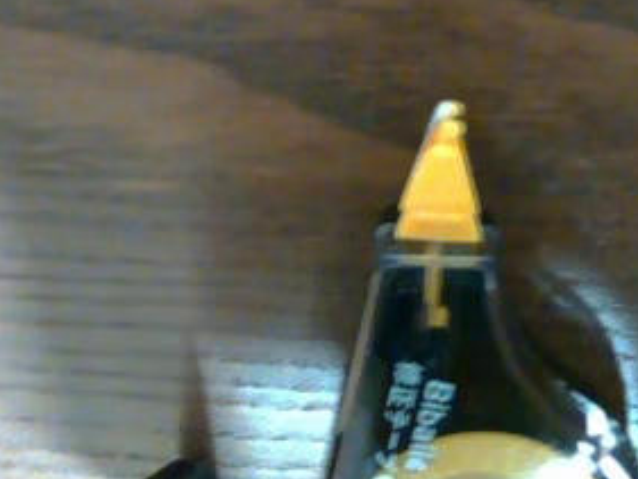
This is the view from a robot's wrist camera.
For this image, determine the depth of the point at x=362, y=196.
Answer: ~7.8 centimetres
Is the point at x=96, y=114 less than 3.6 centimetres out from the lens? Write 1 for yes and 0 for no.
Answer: 0
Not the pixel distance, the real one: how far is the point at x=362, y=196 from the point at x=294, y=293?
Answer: ~1.4 centimetres
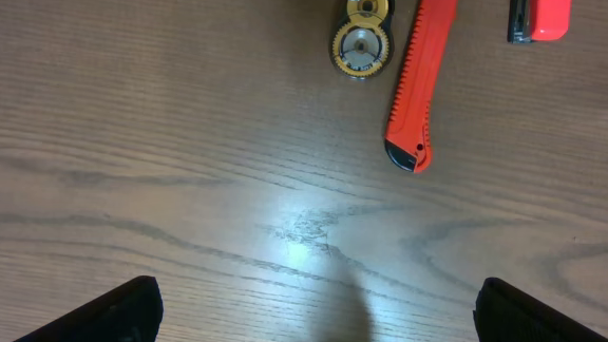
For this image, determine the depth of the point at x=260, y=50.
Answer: ~26.5 centimetres
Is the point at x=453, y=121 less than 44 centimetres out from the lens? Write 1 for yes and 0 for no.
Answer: 1
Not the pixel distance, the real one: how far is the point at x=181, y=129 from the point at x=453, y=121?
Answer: ~21.7 centimetres
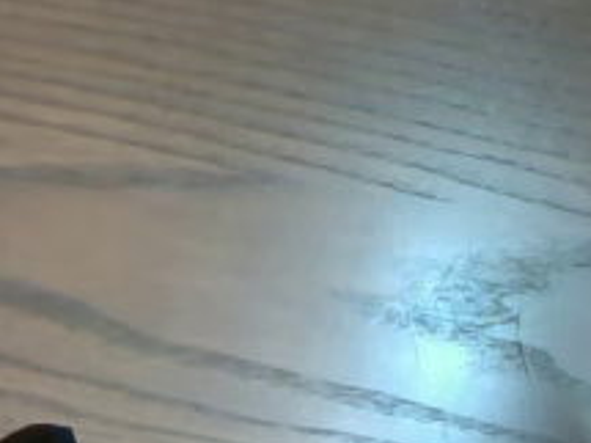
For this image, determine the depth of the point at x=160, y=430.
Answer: ~33.1 centimetres
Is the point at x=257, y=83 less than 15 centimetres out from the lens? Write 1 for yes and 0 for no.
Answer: 0
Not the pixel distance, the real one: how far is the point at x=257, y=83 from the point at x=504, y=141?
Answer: ~8.0 centimetres
